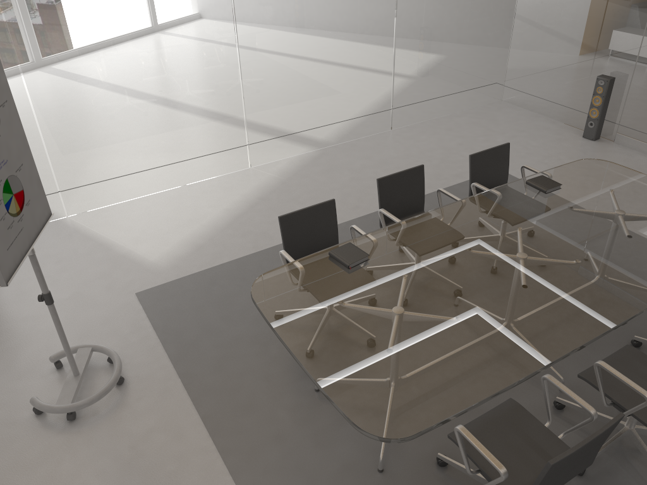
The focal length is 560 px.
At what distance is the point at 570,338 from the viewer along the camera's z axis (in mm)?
2667

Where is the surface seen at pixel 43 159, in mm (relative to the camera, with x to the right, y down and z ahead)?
(-2441, -724, 4880)

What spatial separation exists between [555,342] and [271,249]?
2569 mm

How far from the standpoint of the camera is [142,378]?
11.5ft

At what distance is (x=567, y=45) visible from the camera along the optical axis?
255 inches

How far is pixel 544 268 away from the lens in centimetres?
314

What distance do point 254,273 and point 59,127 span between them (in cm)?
217

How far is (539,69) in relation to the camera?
22.7ft

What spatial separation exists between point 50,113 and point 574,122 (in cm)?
568

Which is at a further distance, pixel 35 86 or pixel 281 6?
pixel 281 6

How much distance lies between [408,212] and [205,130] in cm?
242

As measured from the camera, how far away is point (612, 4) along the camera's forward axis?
589 centimetres

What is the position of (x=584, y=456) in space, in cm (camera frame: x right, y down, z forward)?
(104, 85, 223)

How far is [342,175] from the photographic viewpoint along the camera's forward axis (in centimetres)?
580

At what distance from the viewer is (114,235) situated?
4927mm

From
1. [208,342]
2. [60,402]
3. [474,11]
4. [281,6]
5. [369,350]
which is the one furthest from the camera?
[474,11]

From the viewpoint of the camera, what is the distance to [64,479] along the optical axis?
2.92 metres

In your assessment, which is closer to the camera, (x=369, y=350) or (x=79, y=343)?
(x=369, y=350)

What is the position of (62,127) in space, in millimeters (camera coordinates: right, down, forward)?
(-2258, -991, 4842)

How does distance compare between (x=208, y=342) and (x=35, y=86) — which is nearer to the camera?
(x=208, y=342)

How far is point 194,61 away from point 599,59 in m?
4.38

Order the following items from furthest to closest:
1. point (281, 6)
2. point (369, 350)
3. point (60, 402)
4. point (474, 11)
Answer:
1. point (474, 11)
2. point (281, 6)
3. point (60, 402)
4. point (369, 350)

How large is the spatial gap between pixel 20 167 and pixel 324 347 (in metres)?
1.78
